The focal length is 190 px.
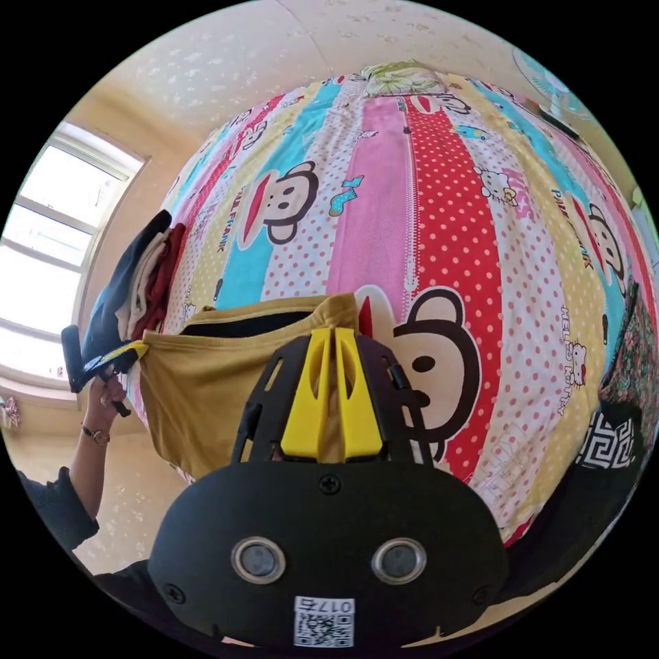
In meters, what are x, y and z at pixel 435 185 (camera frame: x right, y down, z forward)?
(0.195, -0.278, 0.255)

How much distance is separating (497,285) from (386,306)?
0.174 meters

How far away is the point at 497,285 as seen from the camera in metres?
0.210

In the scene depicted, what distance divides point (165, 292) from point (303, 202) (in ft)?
1.780

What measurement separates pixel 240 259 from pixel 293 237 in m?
0.140

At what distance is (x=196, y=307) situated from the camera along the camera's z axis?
1.411 ft

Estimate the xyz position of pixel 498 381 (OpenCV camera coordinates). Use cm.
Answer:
(23.2, 6.0, 20.0)

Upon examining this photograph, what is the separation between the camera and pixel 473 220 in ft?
0.748

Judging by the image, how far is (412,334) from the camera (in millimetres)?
250

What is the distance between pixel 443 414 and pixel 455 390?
0.120 feet

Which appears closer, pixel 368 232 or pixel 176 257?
pixel 368 232

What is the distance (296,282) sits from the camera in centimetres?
33.4

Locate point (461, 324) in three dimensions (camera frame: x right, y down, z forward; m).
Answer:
(0.181, -0.018, 0.227)

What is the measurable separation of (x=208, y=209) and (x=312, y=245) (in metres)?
0.503

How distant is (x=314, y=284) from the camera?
32.1cm

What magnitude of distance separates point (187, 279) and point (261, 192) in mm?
332

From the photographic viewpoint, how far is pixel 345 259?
0.998 feet

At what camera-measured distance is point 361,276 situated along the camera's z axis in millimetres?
289

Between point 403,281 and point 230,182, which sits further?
point 230,182

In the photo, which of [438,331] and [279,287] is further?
[279,287]

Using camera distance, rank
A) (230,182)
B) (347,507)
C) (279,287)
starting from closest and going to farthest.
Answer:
(347,507), (279,287), (230,182)

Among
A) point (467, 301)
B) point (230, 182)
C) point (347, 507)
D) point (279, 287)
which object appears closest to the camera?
point (347, 507)

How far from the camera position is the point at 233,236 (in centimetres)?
41.7
